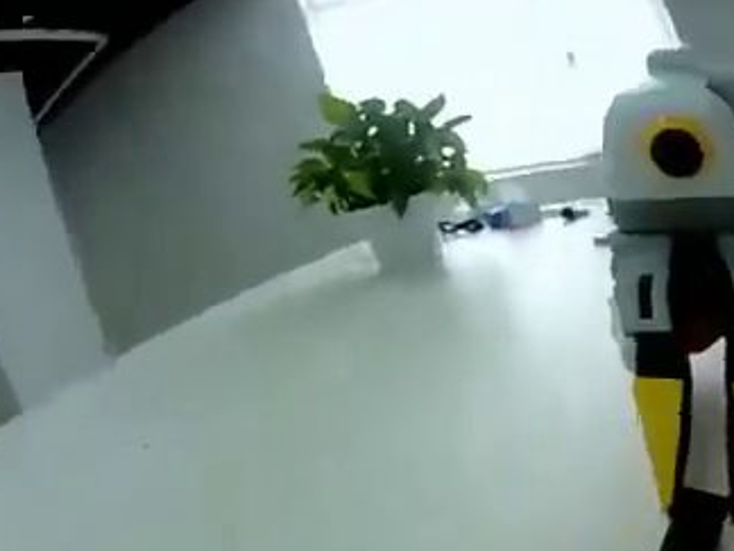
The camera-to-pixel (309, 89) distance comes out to two hundred forty centimetres.
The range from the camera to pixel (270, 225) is two hundred sixty-five centimetres.
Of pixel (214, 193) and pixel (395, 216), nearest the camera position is pixel (395, 216).
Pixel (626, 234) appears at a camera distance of twenty-one centimetres.
